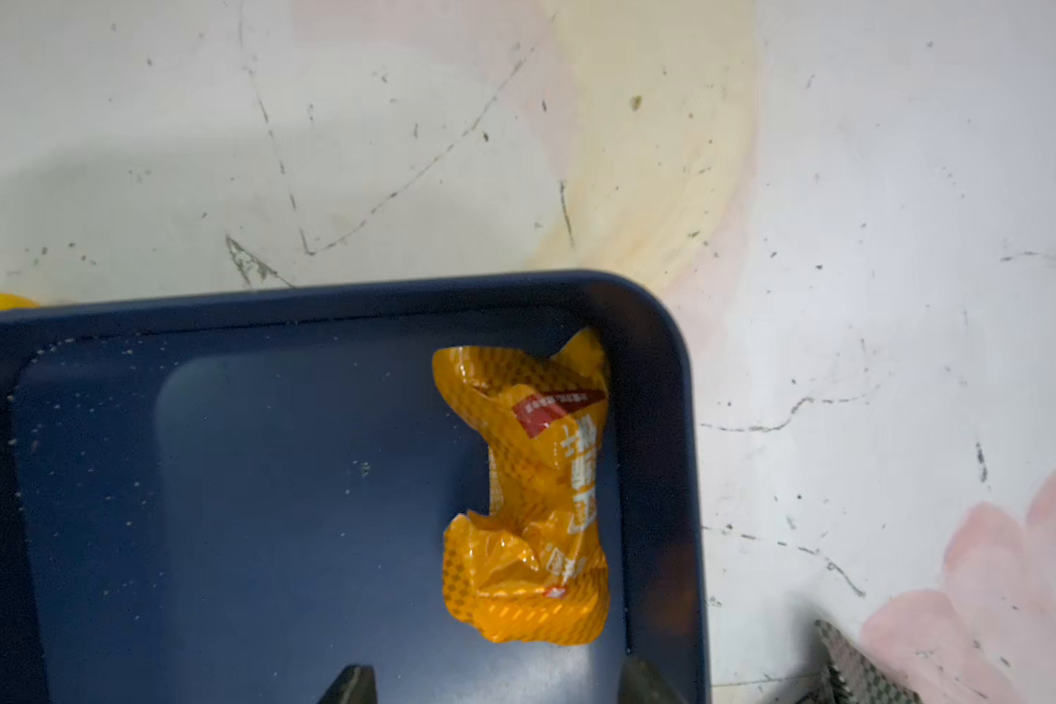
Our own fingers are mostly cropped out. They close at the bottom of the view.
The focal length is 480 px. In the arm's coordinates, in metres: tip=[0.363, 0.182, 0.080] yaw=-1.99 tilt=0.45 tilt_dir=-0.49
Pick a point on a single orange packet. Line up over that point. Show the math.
Single orange packet: at (526, 500)
Spot straight below the gripper: (490, 611)
Offset right in the image ≈ 0.011 m
Offset up in the image ≈ 0.026 m
Image right, in the arm's axes = (cos(yaw), sin(yaw)) = (cos(-1.99), sin(-1.99)) = (-0.407, -0.913)
Image up, in the arm's axes = (-sin(yaw), cos(yaw)) = (0.913, -0.407)
Move = offset right × image right + offset up × image up = 0.011 × (-0.407, -0.913) + 0.026 × (0.913, -0.407) = (0.019, -0.021) m
New position = tip + move = (0.363, 0.182) + (0.019, -0.021) = (0.382, 0.161) m
Distance to move = √(0.019² + (-0.021)²) = 0.028 m
Lined up already (within 0.02 m)? 0.028 ≥ 0.02, so no
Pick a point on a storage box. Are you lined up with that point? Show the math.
Storage box: at (221, 515)
Spot straight below the gripper: (490, 611)
Offset right in the image ≈ -0.083 m
Offset up in the image ≈ 0.020 m
Image right, in the arm's axes = (cos(yaw), sin(yaw)) = (cos(-1.99), sin(-1.99)) = (-0.407, -0.913)
Image up, in the arm's axes = (-sin(yaw), cos(yaw)) = (0.913, -0.407)
Move = offset right × image right + offset up × image up = -0.083 × (-0.407, -0.913) + 0.020 × (0.913, -0.407) = (0.052, 0.068) m
New position = tip + move = (0.363, 0.182) + (0.052, 0.068) = (0.415, 0.250) m
Distance to move = √(0.052² + 0.068²) = 0.086 m
Lined up (within 0.02 m)? 0.086 ≥ 0.02, so no
